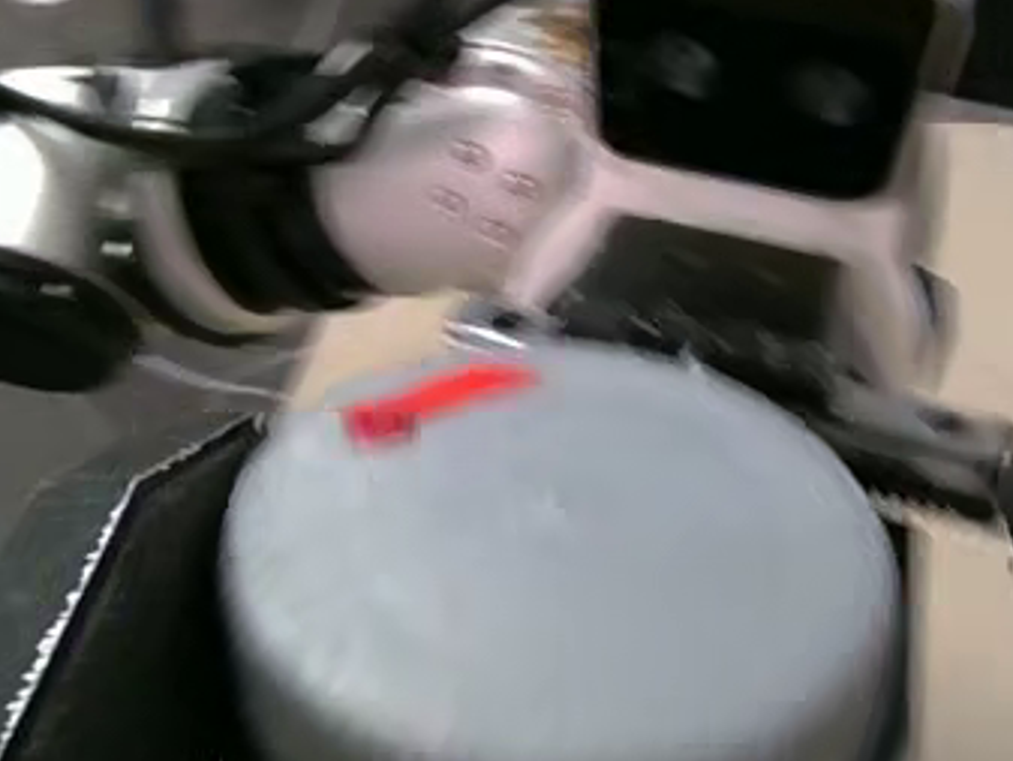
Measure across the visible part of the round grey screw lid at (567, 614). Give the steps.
True size ~ 4.5 cm
Edge pixels: (223, 552), (883, 672)
Size in the image = sqrt((883 - 223)**2 + (672 - 552)**2) = 671 px
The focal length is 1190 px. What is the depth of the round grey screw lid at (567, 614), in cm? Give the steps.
Depth = focal length * true size / size in the image = 1190 * 4.5 / 671 = 8.0 cm
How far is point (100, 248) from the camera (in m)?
0.281
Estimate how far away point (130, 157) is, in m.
0.277
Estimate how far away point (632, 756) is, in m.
0.069
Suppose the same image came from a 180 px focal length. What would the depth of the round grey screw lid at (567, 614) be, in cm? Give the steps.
Depth = focal length * true size / size in the image = 180 * 4.5 / 671 = 1.2 cm
